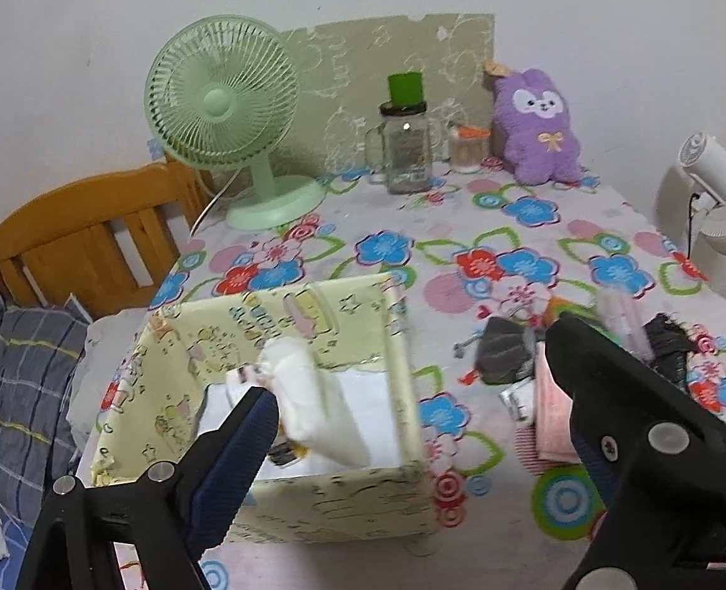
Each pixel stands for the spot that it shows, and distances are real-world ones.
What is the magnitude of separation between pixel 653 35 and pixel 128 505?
0.945 meters

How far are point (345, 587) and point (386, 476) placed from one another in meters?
0.114

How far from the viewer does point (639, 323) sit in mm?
271

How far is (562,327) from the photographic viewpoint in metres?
0.080

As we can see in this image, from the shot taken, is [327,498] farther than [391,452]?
No

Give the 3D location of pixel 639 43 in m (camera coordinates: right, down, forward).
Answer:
(0.530, -0.510, 0.505)

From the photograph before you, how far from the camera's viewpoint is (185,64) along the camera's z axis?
386 millimetres

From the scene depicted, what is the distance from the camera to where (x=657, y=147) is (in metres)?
0.642

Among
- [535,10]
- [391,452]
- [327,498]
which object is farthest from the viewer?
[535,10]

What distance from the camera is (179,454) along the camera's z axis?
25.7 centimetres

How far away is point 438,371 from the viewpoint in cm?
31.9

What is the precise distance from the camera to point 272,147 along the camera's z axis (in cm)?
50.2

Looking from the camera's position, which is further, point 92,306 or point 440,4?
point 92,306

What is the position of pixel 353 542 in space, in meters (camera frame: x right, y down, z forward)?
(-0.012, 0.162, 0.218)

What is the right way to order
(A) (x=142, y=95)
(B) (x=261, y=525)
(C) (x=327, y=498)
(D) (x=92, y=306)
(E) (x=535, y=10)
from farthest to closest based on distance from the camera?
(D) (x=92, y=306) > (A) (x=142, y=95) > (E) (x=535, y=10) > (B) (x=261, y=525) > (C) (x=327, y=498)

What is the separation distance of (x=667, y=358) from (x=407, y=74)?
0.486m

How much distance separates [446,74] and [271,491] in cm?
67.6

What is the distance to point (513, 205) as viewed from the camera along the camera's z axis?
0.522 m

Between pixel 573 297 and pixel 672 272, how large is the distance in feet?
0.498

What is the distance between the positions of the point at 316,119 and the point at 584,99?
52.2 cm

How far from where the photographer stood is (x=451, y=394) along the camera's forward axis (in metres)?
0.298

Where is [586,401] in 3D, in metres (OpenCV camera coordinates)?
(0.041, 0.021, 0.062)

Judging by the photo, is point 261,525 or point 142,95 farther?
point 142,95
